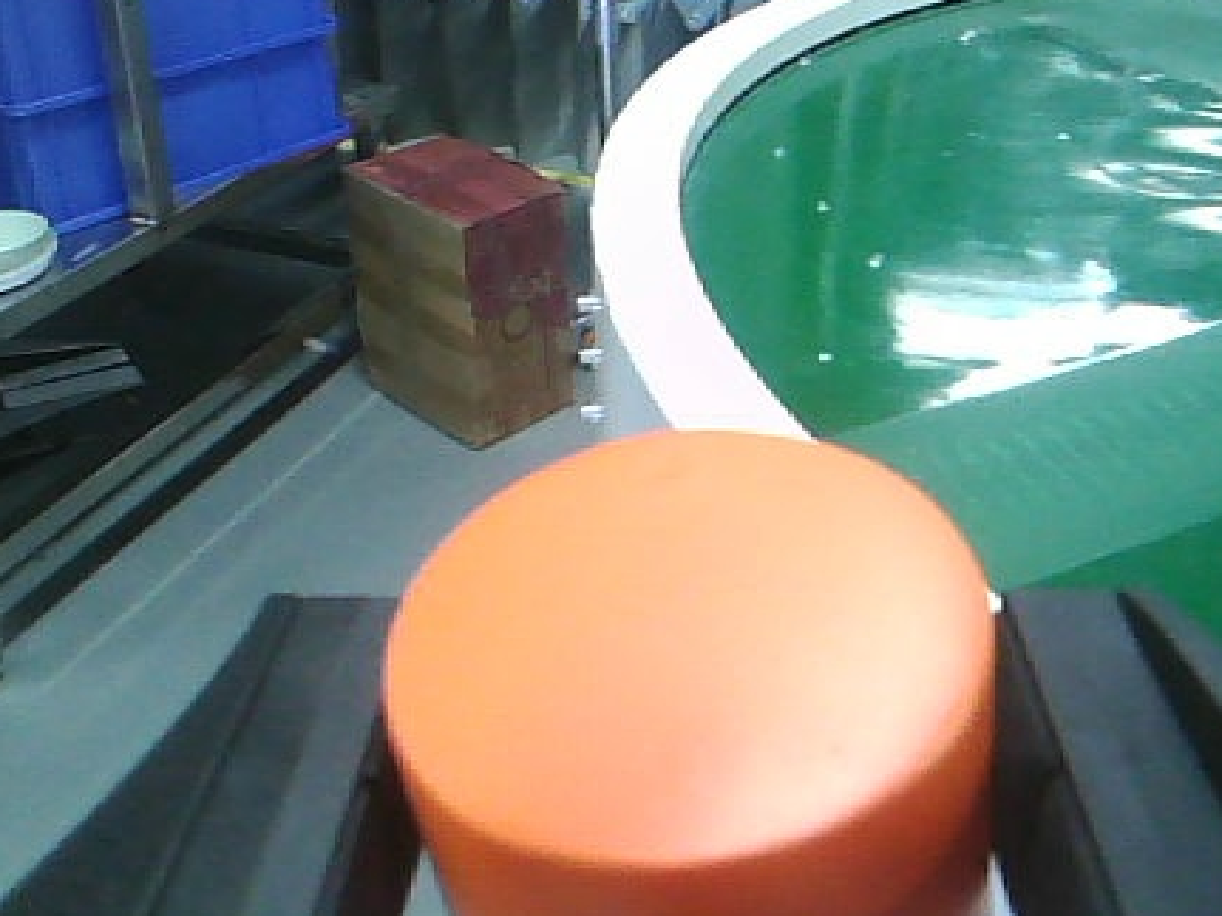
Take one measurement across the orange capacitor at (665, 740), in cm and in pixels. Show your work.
Real span ≈ 4.1 cm
Edges: (392, 740), (988, 740)
Span in pixels = 988 − 392 = 596 px
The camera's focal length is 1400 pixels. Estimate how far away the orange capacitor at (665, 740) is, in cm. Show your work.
Distance from the camera = focal length × real span / span in pixels = 1400 × 4.1 / 596 = 9.6 cm
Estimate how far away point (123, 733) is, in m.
1.612
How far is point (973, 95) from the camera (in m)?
1.277
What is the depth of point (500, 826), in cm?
8.8
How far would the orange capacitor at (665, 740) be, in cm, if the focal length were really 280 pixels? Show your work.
Distance from the camera = focal length × real span / span in pixels = 280 × 4.1 / 596 = 1.9 cm
